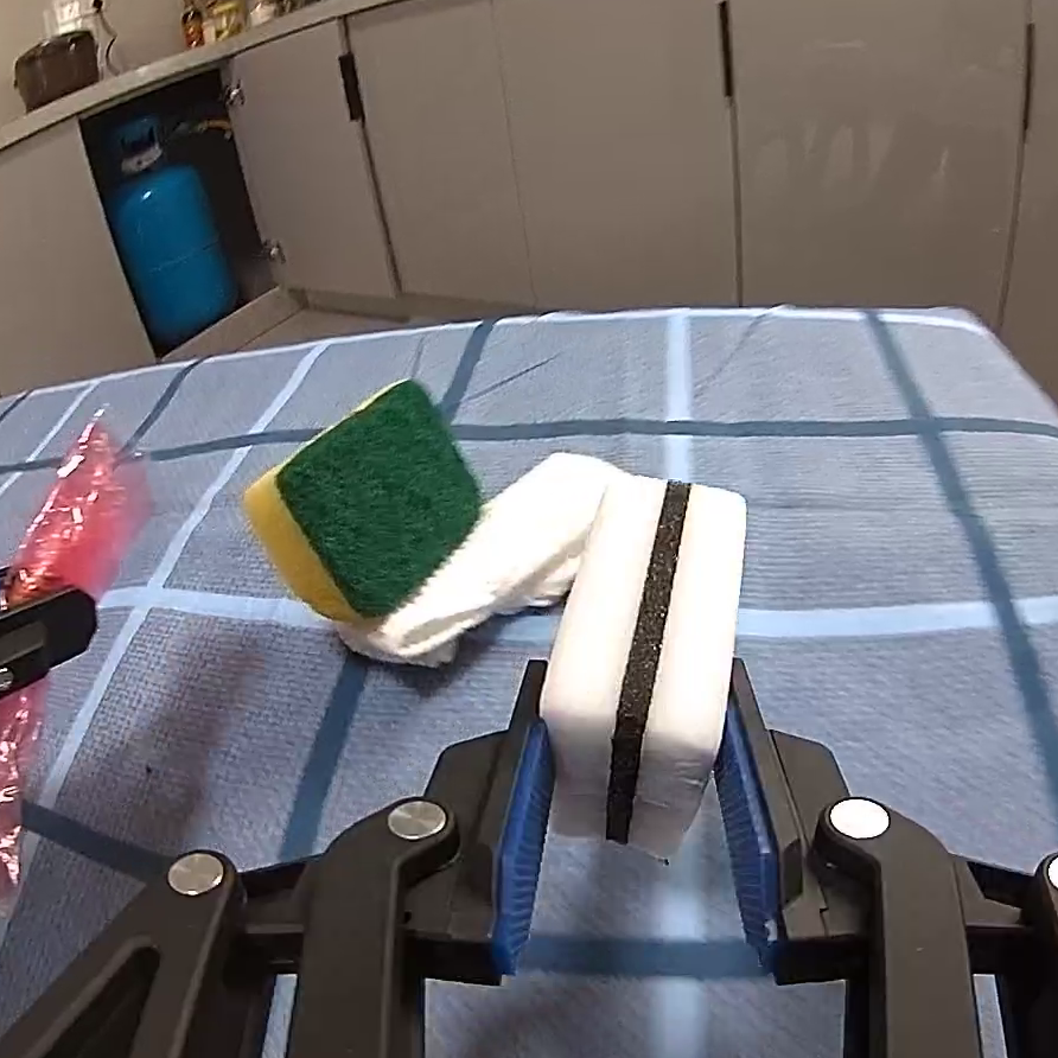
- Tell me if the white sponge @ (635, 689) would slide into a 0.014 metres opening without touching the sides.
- Nope.
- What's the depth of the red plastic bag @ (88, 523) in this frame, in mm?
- About 156 millimetres.
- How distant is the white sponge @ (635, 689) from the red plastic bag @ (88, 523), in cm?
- About 15.5 centimetres.
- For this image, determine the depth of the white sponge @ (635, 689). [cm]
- About 10.2 centimetres.
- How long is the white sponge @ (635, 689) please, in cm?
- About 6.5 centimetres.
